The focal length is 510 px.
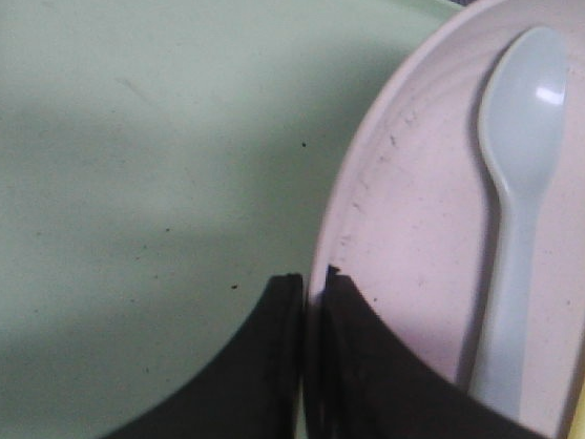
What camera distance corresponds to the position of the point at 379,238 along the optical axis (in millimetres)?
147

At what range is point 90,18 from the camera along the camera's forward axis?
18.8 cm

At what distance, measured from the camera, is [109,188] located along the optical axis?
0.180 meters

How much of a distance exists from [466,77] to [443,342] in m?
0.082

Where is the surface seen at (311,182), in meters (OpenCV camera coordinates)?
(0.008, -0.016, 0.219)

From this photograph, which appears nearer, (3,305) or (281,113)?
(3,305)

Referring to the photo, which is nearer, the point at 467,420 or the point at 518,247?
the point at 467,420

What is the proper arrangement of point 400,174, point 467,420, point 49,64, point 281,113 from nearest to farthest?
point 467,420
point 400,174
point 49,64
point 281,113

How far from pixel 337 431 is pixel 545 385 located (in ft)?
0.387

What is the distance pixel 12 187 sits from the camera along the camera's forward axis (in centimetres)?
16.6

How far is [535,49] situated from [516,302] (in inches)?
3.20

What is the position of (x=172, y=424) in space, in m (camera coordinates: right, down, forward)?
(-0.014, 0.024, 0.064)

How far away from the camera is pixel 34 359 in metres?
0.161

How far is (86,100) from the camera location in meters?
0.182

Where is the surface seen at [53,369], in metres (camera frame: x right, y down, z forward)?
(-0.073, 0.045, 0.163)

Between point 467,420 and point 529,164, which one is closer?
point 467,420

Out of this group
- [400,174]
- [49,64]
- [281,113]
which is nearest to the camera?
[400,174]

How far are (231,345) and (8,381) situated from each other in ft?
0.340

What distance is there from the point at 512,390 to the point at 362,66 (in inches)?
6.07

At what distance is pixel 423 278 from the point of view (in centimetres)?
15.5

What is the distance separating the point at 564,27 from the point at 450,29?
0.056m

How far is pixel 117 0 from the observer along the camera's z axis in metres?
0.194

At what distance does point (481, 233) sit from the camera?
0.543 feet
